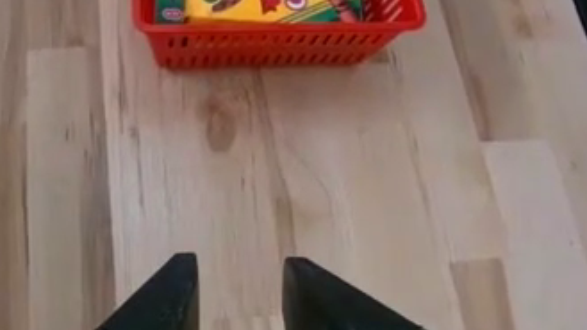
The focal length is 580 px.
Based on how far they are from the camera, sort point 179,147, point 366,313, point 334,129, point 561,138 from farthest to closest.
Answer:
point 561,138 > point 334,129 > point 179,147 > point 366,313

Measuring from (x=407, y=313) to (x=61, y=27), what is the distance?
25.6 cm

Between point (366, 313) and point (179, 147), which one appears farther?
point (179, 147)

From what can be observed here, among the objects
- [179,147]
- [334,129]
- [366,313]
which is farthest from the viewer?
[334,129]

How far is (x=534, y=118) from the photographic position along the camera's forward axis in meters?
0.387

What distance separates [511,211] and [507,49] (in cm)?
11.1

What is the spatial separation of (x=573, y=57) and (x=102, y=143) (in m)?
0.306

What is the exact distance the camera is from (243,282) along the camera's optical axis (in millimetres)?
303

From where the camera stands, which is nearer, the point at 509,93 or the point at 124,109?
the point at 124,109

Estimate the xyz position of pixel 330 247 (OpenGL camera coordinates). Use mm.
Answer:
(19, -45, -323)

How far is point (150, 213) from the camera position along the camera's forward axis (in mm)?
304

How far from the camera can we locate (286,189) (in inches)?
12.93

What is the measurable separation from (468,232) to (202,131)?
0.527ft

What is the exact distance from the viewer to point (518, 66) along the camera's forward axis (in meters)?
0.399

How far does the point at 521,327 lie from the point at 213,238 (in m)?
0.173

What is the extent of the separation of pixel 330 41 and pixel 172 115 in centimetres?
9.7

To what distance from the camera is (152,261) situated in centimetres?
29.5

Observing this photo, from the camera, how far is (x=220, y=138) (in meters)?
0.330

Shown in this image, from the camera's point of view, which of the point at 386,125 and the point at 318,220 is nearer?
the point at 318,220

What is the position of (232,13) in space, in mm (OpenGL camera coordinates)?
(-34, 82, -317)

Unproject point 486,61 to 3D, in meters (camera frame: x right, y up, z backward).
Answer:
(0.119, 0.065, -0.395)

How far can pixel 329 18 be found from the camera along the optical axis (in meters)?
0.332

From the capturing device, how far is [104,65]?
330 millimetres
